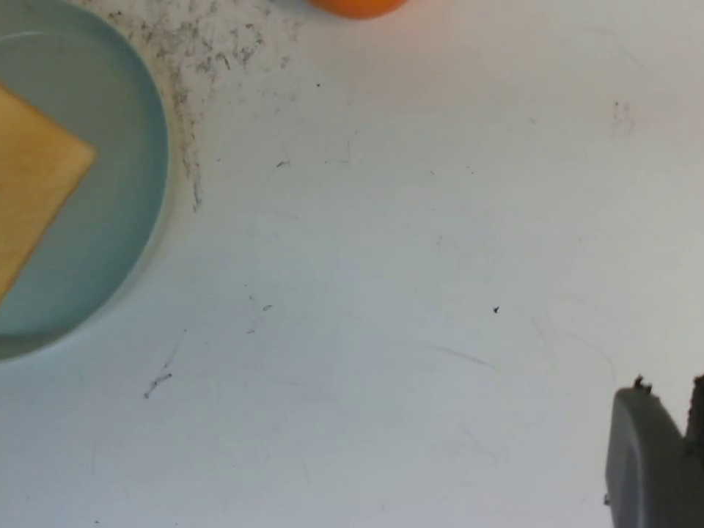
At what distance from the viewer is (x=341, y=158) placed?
32.2cm

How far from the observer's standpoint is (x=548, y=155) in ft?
0.977

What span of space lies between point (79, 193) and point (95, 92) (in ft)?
0.176

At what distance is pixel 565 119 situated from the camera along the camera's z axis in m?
0.299

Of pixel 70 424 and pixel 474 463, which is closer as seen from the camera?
pixel 474 463

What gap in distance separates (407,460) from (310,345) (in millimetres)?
68

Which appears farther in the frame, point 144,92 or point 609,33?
point 144,92

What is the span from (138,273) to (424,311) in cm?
14.3

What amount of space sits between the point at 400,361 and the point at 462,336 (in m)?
0.030

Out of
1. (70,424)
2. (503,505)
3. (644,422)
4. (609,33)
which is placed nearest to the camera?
(644,422)

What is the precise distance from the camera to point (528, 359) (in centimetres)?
28.3

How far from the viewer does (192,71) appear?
0.350 m

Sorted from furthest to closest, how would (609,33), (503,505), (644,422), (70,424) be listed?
(70,424)
(609,33)
(503,505)
(644,422)

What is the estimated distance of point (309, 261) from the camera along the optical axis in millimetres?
316

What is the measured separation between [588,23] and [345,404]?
0.684 ft

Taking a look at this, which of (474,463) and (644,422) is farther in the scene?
(474,463)

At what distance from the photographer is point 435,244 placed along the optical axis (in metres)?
0.303

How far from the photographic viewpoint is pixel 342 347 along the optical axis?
0.304 m

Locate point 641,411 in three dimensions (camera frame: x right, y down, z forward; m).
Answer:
(0.043, 0.022, 0.096)

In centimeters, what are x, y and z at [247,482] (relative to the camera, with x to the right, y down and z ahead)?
(-4.7, 9.8, 30.3)

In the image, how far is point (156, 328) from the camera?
328mm

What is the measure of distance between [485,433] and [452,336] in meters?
0.044

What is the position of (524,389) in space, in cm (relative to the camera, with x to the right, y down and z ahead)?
(7.4, 5.4, 28.1)
